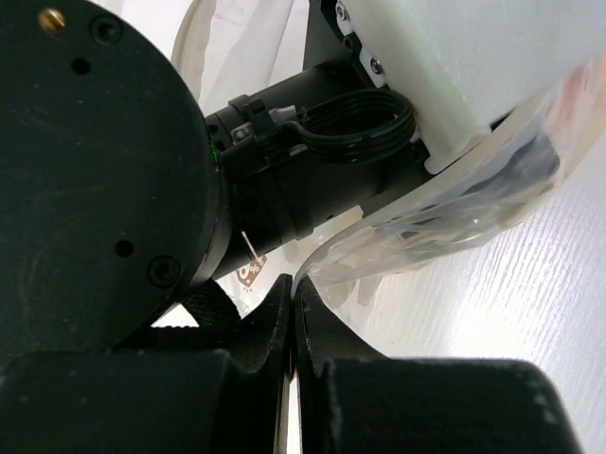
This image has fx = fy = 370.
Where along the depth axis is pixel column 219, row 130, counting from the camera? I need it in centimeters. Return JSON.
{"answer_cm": 13.5}
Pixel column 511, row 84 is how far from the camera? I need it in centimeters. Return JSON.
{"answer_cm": 10.8}
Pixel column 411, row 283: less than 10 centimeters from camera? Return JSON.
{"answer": false}
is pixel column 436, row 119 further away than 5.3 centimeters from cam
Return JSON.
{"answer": true}
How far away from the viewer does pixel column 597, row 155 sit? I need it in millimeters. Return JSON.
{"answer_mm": 208}
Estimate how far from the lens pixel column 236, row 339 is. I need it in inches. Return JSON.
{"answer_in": 3.3}
